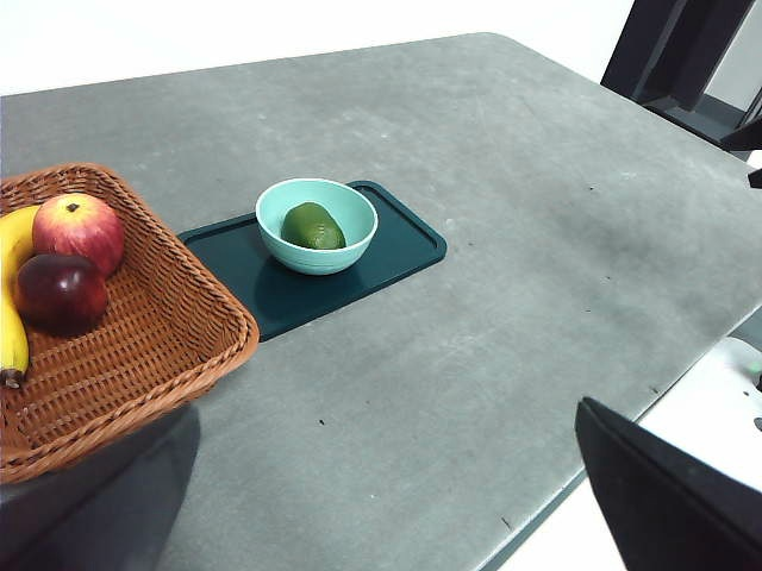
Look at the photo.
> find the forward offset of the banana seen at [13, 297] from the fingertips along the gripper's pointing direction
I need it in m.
0.281
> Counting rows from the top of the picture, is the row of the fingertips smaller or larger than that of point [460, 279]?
larger
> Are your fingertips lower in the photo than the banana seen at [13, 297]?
yes
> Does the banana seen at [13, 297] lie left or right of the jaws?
left
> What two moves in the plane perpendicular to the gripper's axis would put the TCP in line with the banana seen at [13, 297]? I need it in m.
0.289 left, 0.083 down
